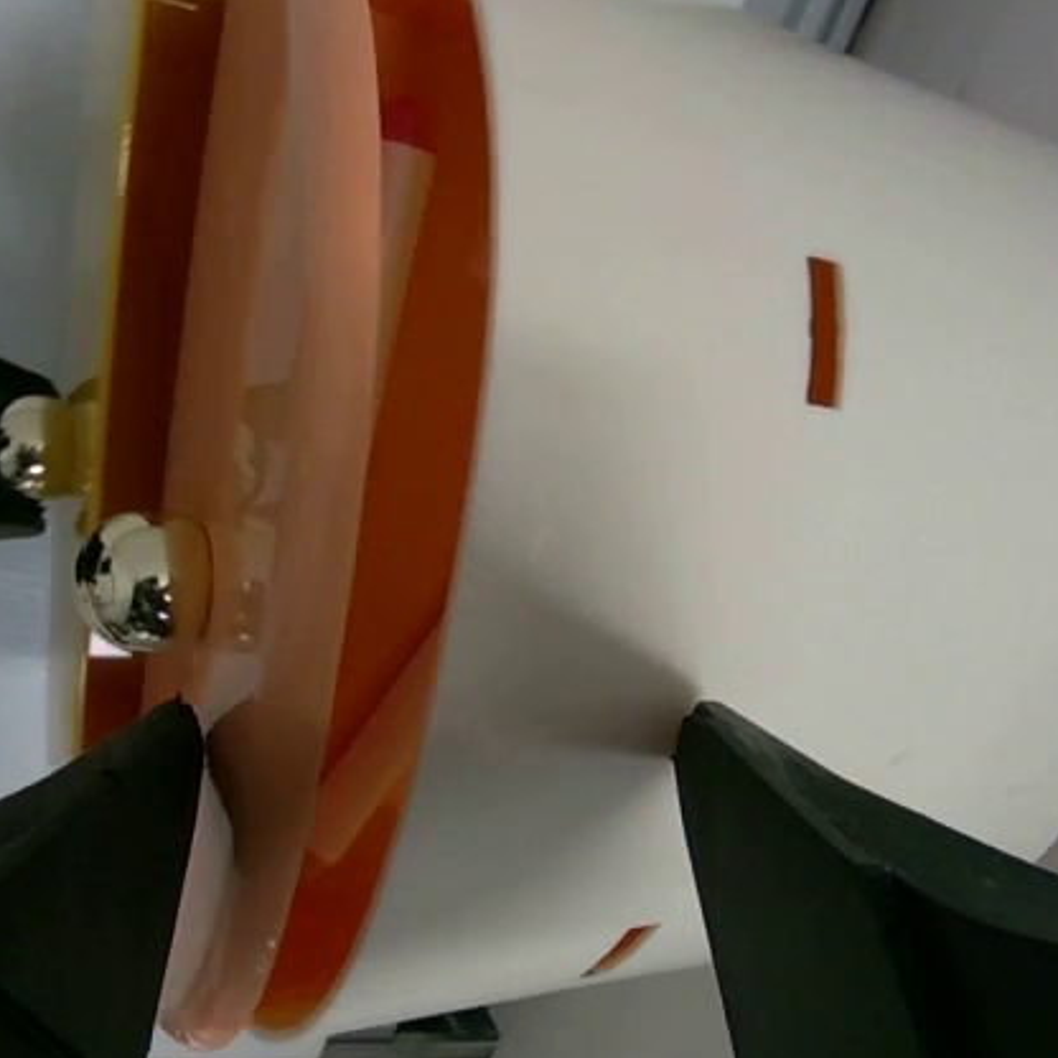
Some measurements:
Prompt: Give me the depth of the small orange strip @ (825, 270). In cm, please. Digits only.
Response: 14.4

Prompt: Grasp planning: width of the small metal knob @ (141, 573)? In cm, please. Digits only.
Response: 2.1

Prompt: Estimate the distance between the camera and the small metal knob @ (141, 573). In cm, please. Digits only.
Response: 14.7

Prompt: Can you measure the small orange strip @ (825, 270) to the small metal knob @ (141, 573)? In cm, please. Digits only.
Response: 10.9

